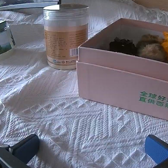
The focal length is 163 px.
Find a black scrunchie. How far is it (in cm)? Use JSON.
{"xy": [122, 46], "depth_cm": 21.5}
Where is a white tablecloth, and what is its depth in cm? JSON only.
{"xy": [68, 108], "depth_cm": 19.7}
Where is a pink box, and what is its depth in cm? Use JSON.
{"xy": [155, 90], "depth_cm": 16.1}
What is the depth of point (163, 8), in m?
0.324
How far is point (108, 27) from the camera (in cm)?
24.5
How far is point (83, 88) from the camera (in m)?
0.200
